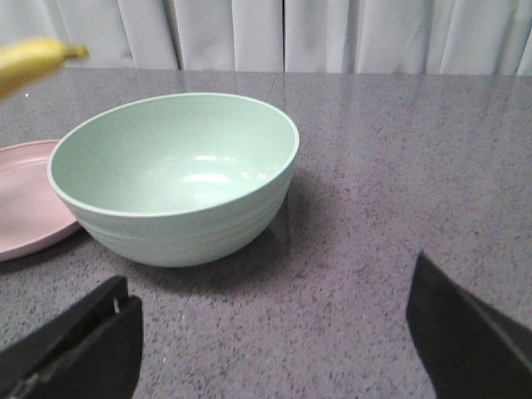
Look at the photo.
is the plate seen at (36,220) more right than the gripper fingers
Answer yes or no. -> No.
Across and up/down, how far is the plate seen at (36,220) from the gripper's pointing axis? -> Left by 23cm and down by 10cm.
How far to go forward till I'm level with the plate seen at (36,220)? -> Around 27cm.
